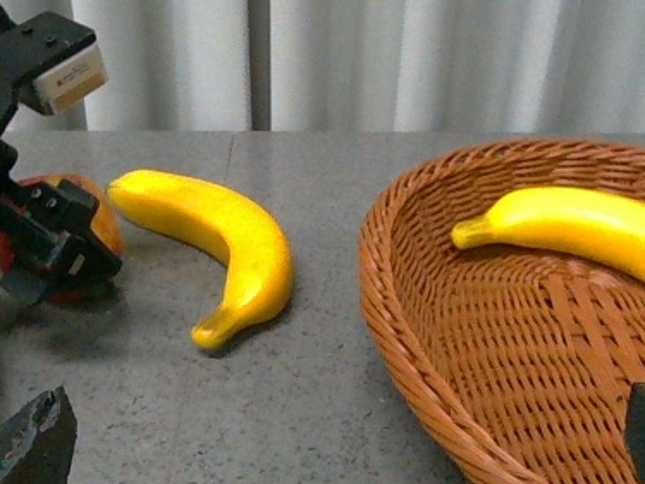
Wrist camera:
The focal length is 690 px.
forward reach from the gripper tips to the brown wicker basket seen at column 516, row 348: 194 mm
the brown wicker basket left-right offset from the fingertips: Right: 112 mm
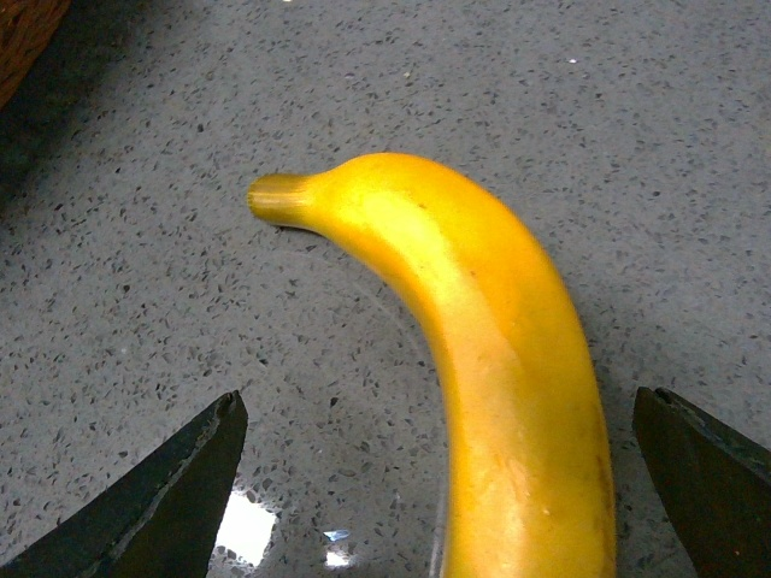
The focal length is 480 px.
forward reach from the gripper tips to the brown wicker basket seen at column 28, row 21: 115 mm
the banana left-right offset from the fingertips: Right: 22 mm
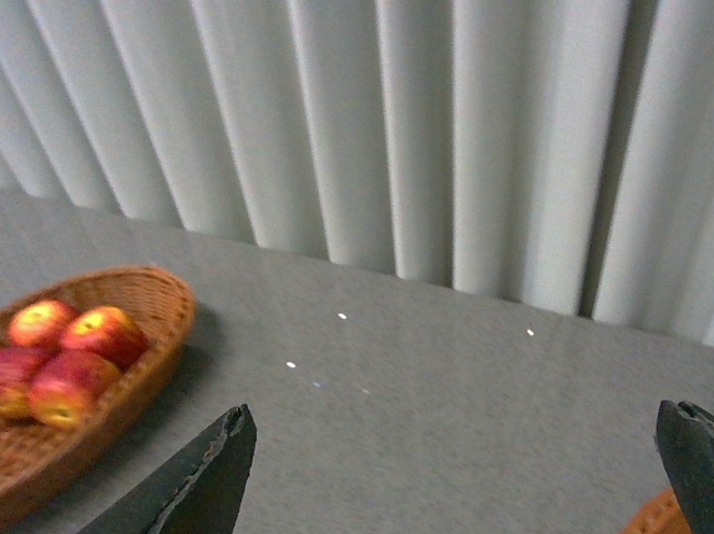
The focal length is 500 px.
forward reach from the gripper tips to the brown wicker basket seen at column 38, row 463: 187 mm
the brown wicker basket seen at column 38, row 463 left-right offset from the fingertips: Left: 284 mm
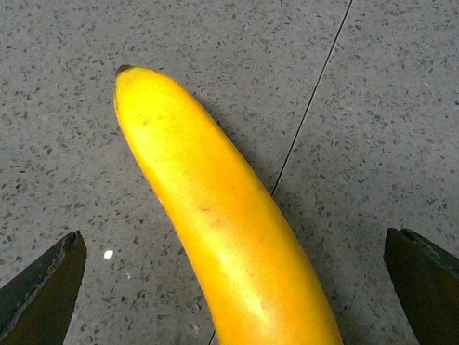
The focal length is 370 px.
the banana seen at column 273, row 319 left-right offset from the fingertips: Right: 15 mm
